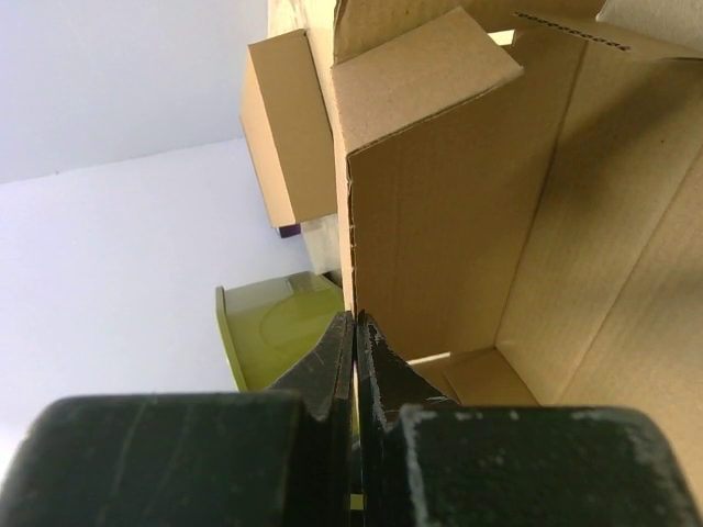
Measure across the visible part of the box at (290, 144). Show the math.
Physical size ~ 17.9 cm
Edges: (263, 41), (310, 218)
Size in the image = sqrt((310 - 263)**2 + (218 - 41)**2) = 183 px
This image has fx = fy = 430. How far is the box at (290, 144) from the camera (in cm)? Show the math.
Depth = focal length * physical size / size in the image = 430 * 17.9 / 183 = 42.1 cm
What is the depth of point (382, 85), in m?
0.12
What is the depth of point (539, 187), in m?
0.18
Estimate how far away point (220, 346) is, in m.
0.78
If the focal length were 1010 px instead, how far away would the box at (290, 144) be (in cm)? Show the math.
Depth = focal length * physical size / size in the image = 1010 * 17.9 / 183 = 98.8 cm
